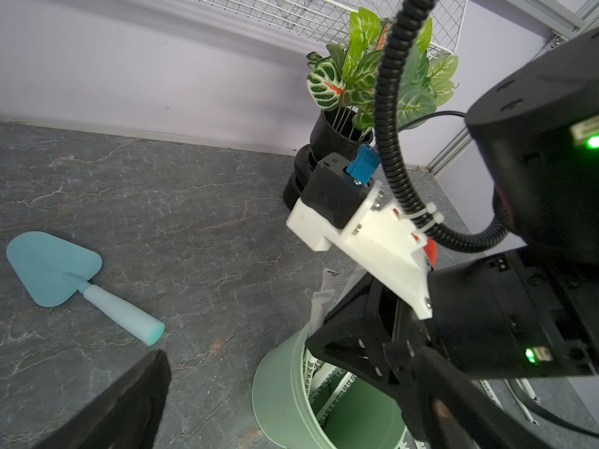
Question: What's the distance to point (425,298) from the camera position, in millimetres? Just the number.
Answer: 131

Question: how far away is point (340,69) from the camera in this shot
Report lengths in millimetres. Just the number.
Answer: 290

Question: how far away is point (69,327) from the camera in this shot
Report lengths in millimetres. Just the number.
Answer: 274

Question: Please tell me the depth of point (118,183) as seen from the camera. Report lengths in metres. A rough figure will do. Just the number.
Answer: 0.39

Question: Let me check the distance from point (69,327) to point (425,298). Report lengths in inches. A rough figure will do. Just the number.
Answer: 14

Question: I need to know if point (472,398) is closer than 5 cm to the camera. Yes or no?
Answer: No

